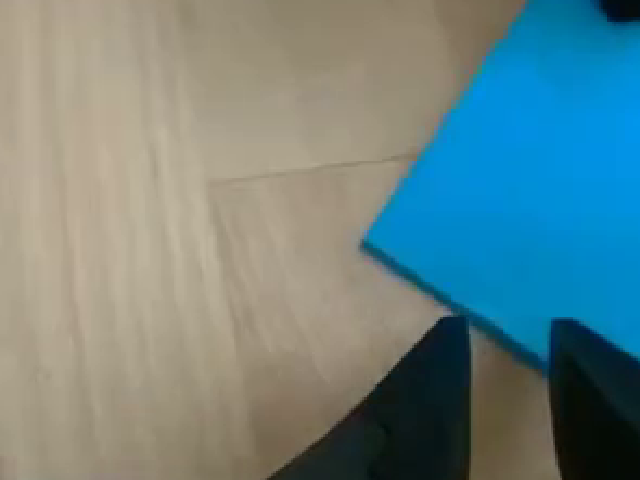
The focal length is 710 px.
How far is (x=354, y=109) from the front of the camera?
0.402 ft

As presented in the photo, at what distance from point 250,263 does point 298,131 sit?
0.95 inches

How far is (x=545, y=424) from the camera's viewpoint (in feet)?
0.36

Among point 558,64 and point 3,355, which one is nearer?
point 3,355

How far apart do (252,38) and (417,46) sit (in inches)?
1.16

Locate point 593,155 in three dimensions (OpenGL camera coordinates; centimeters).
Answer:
(5.1, 1.6, -12.4)

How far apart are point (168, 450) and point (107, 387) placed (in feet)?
0.04

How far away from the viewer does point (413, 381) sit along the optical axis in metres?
0.08

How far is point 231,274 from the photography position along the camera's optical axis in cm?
11.3

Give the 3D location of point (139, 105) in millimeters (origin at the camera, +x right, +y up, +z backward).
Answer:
(-28, 22, -118)

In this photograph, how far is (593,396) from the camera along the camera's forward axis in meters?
0.08

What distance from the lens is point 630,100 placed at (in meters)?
0.13

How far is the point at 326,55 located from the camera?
0.409ft

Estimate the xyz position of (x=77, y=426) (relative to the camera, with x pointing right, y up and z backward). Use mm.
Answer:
(-33, -26, -105)

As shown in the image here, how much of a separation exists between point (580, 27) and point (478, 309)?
6.2 cm

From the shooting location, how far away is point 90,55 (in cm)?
11.9

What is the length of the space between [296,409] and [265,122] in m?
0.05

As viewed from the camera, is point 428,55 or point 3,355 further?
point 428,55

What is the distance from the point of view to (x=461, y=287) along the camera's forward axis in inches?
4.49

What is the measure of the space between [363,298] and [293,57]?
4.4 centimetres
